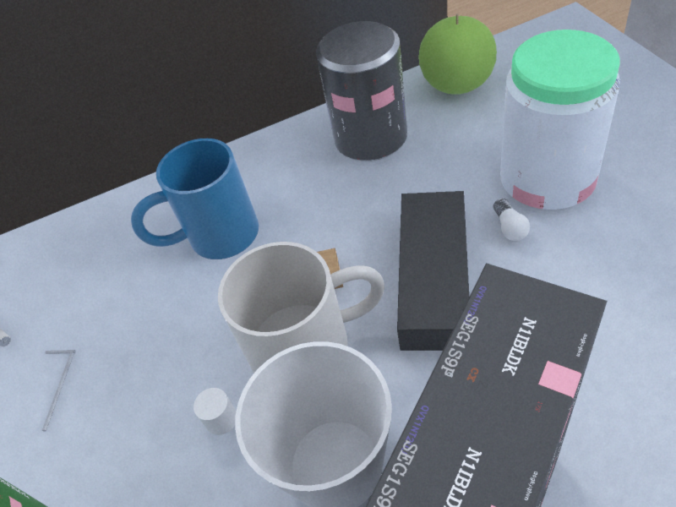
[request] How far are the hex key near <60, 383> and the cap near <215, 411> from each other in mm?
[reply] Approximately 150 millimetres.
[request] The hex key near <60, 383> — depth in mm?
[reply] Approximately 504 millimetres.
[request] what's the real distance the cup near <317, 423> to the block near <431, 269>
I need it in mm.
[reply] Approximately 144 millimetres.
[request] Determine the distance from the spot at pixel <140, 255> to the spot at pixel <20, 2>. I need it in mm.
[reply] Approximately 431 millimetres.
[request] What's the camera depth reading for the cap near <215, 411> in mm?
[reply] Approximately 441 millimetres.
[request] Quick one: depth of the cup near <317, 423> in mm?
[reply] Approximately 444 millimetres.
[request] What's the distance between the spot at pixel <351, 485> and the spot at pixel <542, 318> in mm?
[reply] Approximately 154 millimetres.
